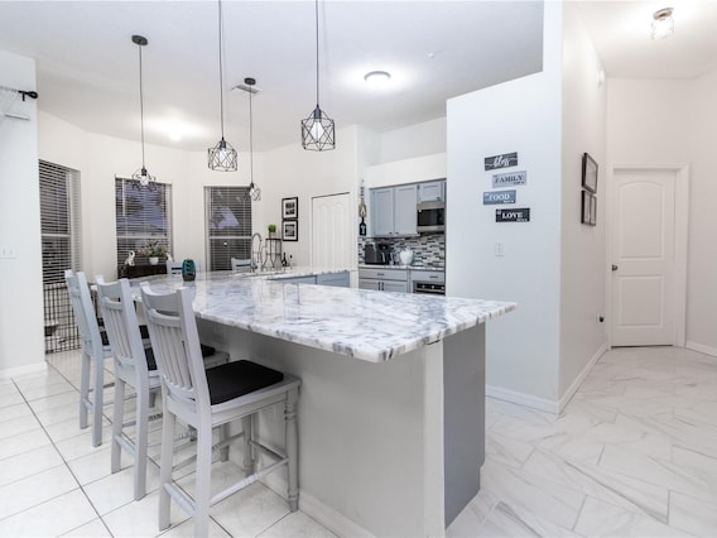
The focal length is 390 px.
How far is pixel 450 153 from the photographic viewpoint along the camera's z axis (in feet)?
10.4

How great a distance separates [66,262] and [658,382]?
265 inches

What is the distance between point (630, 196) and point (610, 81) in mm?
1272

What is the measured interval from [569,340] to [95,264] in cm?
606

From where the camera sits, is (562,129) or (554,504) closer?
(554,504)

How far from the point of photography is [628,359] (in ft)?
12.8

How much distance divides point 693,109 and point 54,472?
20.1 feet

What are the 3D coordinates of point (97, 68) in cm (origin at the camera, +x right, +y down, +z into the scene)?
(-251, -193, 380)

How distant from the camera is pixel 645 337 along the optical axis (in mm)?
4347

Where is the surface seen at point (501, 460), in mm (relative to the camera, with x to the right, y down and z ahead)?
(778, 1036, 2107)

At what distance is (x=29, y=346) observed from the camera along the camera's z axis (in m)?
3.71

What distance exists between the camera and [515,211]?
9.28 ft

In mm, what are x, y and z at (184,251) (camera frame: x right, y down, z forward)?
(-2960, -293, 6717)

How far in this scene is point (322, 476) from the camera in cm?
164

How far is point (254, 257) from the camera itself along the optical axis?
699 cm

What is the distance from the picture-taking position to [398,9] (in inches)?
114

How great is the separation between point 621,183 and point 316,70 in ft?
11.6

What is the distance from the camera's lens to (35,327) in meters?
3.75

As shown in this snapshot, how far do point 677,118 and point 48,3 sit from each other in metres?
5.74

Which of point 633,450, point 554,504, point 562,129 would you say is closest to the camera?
point 554,504

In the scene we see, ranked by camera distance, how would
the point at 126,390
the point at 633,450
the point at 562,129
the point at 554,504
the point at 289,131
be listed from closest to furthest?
the point at 554,504 → the point at 633,450 → the point at 562,129 → the point at 126,390 → the point at 289,131

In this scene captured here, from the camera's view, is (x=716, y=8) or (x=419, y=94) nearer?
(x=716, y=8)

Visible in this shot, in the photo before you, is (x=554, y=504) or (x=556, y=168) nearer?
(x=554, y=504)
